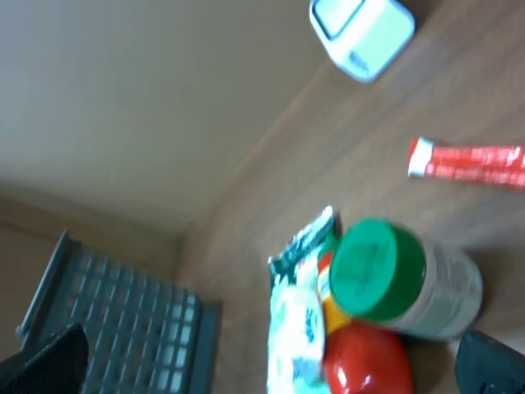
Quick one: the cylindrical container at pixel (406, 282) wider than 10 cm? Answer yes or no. no
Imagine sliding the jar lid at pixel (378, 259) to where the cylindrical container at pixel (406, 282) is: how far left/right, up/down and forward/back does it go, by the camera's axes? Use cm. 1.3 cm right / 1.2 cm down / 1.2 cm back
